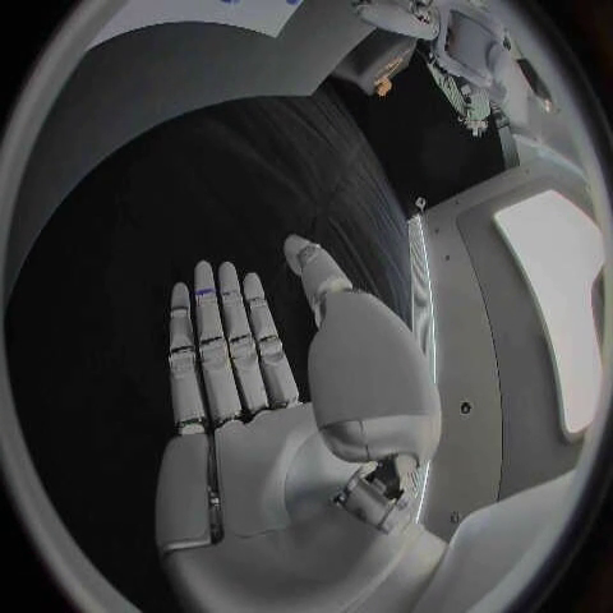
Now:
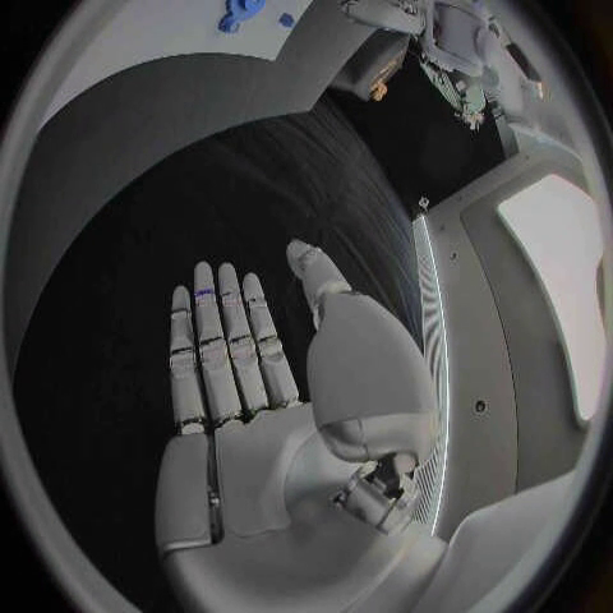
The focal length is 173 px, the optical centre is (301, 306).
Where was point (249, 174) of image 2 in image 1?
[245, 155]
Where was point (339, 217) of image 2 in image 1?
[334, 208]
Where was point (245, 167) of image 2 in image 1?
[241, 149]
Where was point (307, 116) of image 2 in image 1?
[305, 101]
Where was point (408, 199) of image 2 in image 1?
[404, 198]
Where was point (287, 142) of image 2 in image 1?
[286, 127]
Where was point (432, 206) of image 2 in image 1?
[428, 207]
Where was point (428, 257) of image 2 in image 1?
[421, 257]
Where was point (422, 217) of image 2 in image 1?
[417, 217]
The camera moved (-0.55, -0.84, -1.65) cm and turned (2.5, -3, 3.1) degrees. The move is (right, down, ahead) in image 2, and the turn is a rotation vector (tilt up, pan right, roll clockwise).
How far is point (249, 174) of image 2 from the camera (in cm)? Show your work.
Same point in image 1: (245, 155)
Lens distortion: too large to triangulate
Depth by eye ≈ 67.3 cm
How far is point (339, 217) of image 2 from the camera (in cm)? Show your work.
Same point in image 1: (334, 208)
Lens distortion: too large to triangulate
Depth by eye ≈ 102.1 cm
